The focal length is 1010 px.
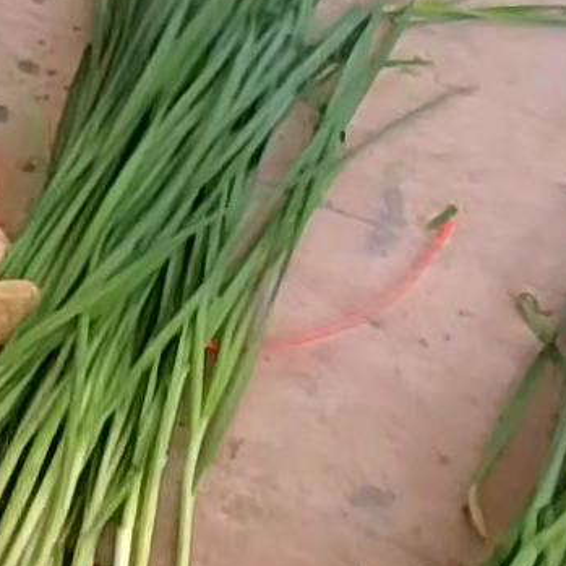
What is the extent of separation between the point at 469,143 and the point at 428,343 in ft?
0.412

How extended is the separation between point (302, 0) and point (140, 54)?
114mm

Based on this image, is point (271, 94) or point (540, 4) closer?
point (271, 94)

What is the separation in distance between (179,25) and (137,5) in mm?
46

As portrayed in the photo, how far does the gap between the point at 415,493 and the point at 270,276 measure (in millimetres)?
117

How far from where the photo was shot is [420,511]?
0.428 metres

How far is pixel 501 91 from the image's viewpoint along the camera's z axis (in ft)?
1.842

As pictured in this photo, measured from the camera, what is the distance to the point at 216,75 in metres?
0.490

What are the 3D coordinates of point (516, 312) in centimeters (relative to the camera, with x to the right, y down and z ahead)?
(10.9, 1.3, 48.3)

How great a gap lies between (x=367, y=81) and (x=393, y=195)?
79mm

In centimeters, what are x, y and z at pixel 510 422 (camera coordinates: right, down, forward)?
(9.8, 5.9, 45.2)

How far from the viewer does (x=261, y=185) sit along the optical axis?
49.7 centimetres

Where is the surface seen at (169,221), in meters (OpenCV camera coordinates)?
(-0.052, -0.028, 0.460)

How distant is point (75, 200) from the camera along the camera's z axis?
445mm

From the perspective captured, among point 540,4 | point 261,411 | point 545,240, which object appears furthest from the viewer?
point 540,4

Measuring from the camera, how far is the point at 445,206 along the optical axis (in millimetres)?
514

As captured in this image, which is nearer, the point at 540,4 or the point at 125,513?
the point at 125,513

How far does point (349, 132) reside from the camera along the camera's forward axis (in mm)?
535

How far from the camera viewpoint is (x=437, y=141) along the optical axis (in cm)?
54.0

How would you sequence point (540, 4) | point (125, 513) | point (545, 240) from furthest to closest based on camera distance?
point (540, 4) > point (545, 240) > point (125, 513)

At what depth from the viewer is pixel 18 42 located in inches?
21.77

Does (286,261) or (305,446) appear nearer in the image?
(305,446)
